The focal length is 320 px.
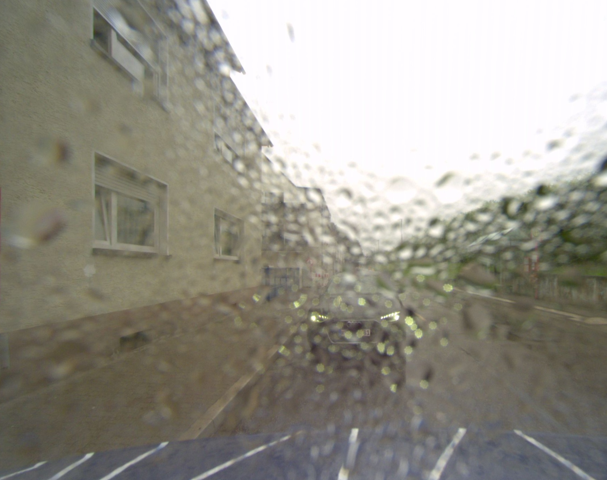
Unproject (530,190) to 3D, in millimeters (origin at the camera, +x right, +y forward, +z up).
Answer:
(12109, 15448, 2662)

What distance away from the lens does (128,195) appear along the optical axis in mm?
6071

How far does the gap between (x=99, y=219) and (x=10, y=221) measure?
59.2 inches

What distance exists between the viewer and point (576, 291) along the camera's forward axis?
937 centimetres

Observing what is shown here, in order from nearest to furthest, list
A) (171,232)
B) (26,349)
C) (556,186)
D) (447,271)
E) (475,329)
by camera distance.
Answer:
(26,349) → (171,232) → (475,329) → (556,186) → (447,271)

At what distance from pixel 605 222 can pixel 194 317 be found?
47.6 feet

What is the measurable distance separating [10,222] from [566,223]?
1759cm

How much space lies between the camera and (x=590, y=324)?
704cm

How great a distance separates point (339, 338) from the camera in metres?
4.99

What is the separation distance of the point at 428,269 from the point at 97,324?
107 feet

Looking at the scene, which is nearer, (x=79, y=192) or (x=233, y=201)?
(x=79, y=192)

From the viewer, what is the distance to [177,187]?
289 inches

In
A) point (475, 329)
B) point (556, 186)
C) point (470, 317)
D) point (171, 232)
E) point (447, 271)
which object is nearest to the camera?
point (171, 232)

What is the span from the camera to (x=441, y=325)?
8.32 m

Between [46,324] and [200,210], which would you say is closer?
[46,324]

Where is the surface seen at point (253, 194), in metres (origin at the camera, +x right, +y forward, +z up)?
(-1.70, 12.32, 1.61)

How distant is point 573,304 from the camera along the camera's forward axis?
9486mm

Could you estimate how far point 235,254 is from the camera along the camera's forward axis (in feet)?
36.8

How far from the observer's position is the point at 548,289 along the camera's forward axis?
36.0ft

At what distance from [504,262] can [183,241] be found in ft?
53.4

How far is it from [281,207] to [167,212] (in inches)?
859

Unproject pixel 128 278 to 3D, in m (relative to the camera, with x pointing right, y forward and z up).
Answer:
(-2.74, 5.65, -0.66)

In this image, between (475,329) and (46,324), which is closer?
(46,324)
